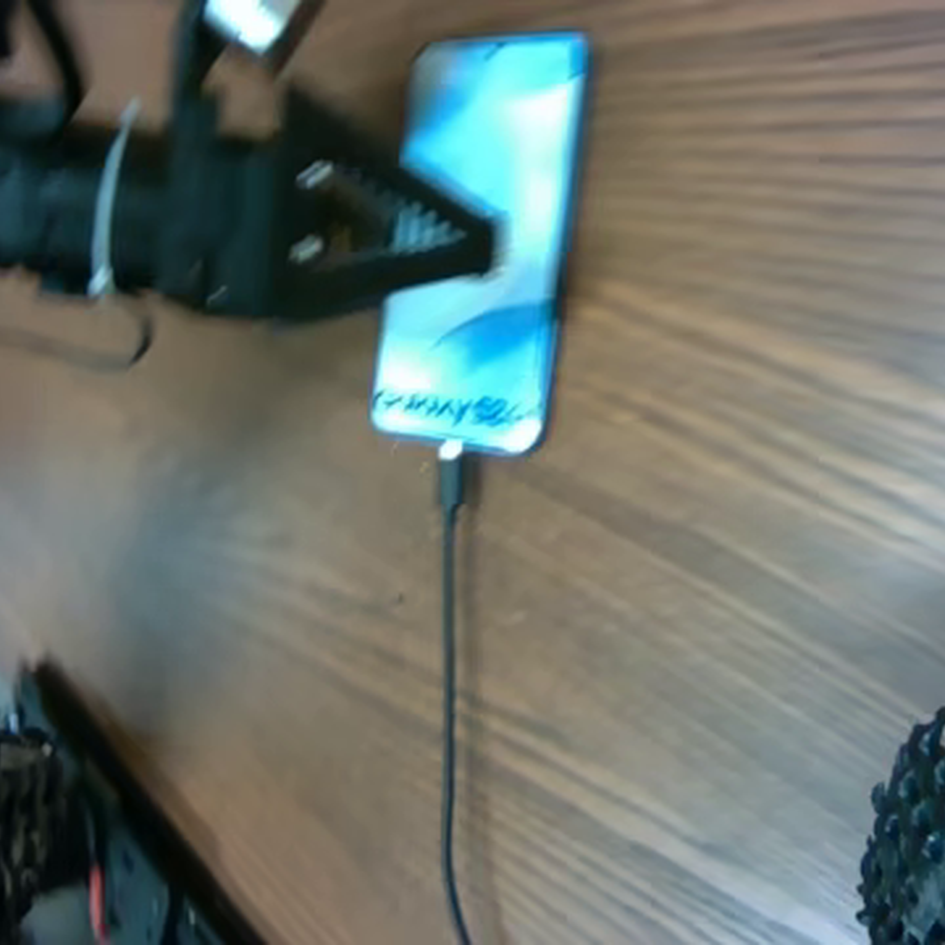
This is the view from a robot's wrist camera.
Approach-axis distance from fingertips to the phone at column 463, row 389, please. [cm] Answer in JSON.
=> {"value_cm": 25.9}
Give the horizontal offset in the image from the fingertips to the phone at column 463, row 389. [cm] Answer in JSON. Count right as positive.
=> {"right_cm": -0.7}
